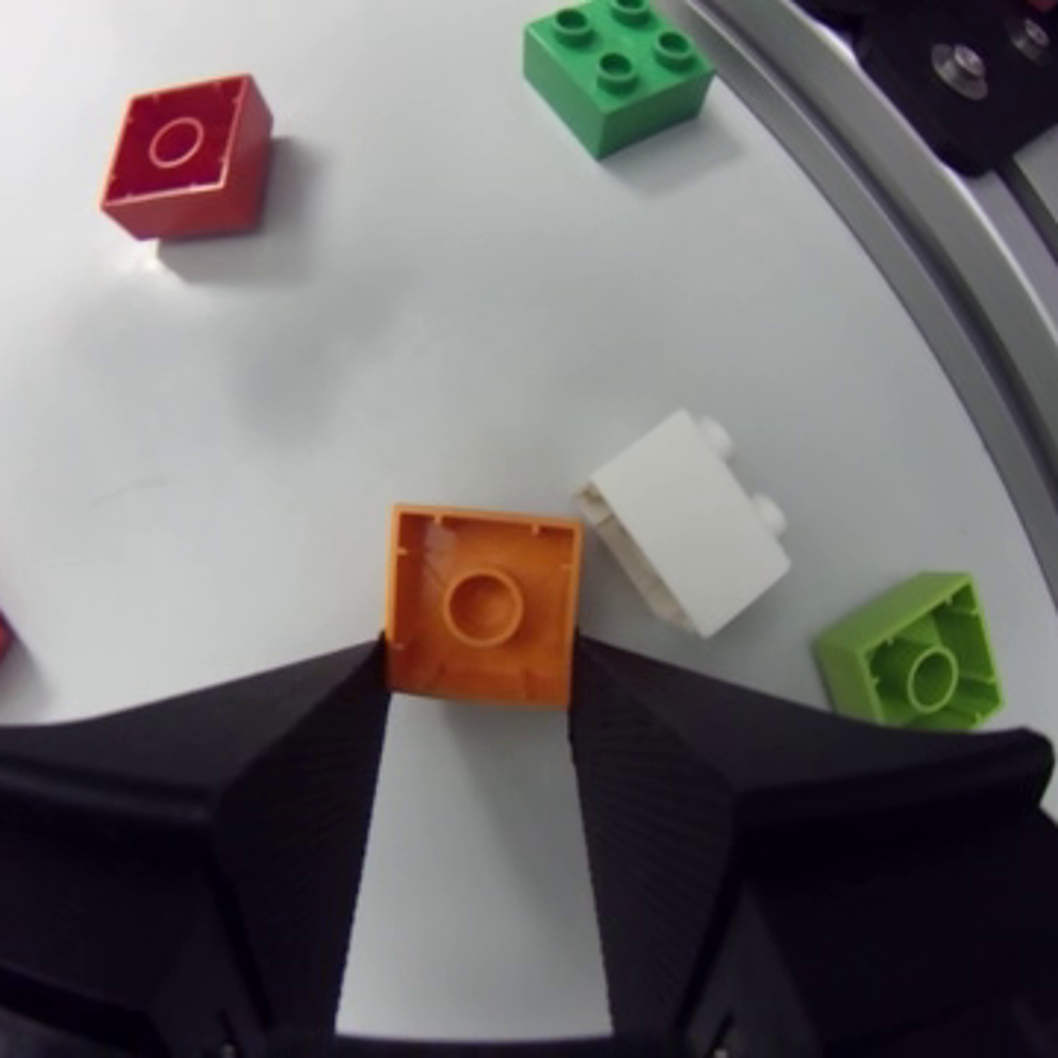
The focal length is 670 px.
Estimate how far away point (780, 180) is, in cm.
13.7
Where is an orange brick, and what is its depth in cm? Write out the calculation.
Pixel: (480, 601)
Endpoints: (472, 704), (488, 513)
Span in pixels = √((488 − 472)² + (704 − 513)²) = 192 px
True span ≈ 3.3 cm
Distance from the camera = focal length × true span ÷ span in pixels = 670 × 3.3 ÷ 192 = 11.5 cm
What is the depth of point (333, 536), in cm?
13.2
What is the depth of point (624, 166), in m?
0.138
